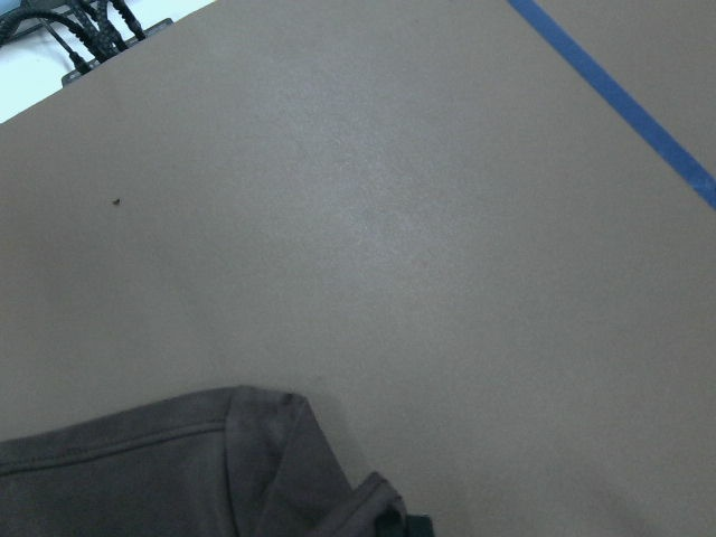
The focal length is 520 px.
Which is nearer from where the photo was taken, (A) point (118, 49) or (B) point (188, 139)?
(B) point (188, 139)

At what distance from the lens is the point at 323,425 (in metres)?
0.197

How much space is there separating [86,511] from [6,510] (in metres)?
0.033

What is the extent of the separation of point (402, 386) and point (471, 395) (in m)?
0.026

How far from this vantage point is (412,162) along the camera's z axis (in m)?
0.232

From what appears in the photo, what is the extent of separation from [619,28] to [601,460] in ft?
0.642

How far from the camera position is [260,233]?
0.228 m

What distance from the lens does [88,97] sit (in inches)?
10.34

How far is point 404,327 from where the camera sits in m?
0.208

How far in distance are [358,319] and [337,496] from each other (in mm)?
66

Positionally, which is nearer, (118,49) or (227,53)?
(227,53)

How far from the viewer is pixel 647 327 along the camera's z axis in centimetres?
19.9

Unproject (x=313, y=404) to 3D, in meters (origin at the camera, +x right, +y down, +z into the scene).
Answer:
(-0.018, 0.053, 0.201)

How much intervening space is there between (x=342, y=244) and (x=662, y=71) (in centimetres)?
16.6

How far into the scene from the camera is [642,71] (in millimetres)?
236

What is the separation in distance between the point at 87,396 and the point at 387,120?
0.578ft

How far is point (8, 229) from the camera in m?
0.242

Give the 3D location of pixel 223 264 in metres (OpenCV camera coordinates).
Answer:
(-0.059, -0.001, 0.225)

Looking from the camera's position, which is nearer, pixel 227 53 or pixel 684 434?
pixel 684 434

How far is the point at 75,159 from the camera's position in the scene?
25.1 cm

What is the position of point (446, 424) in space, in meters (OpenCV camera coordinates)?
(0.033, 0.059, 0.194)

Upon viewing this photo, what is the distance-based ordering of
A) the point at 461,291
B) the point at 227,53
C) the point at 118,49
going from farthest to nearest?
the point at 118,49
the point at 227,53
the point at 461,291

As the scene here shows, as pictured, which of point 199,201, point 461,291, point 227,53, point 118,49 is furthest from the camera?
point 118,49
